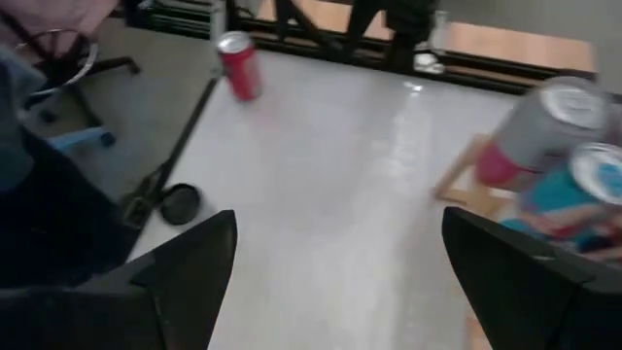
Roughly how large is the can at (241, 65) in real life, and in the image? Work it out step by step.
Real size: about 12.8 cm
Edge pixels: (230, 31), (252, 99)
Size in pixels = sqrt((252 - 230)^2 + (99 - 31)^2) = 71 px
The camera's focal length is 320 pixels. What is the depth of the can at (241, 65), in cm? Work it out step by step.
Depth = focal length * real size / size in pixels = 320 * 12.8 / 71 = 57.7 cm
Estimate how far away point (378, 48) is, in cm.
67.8
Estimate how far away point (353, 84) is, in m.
0.654
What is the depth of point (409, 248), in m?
0.497
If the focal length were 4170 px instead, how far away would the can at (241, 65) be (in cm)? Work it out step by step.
Depth = focal length * real size / size in pixels = 4170 * 12.8 / 71 = 751.8 cm
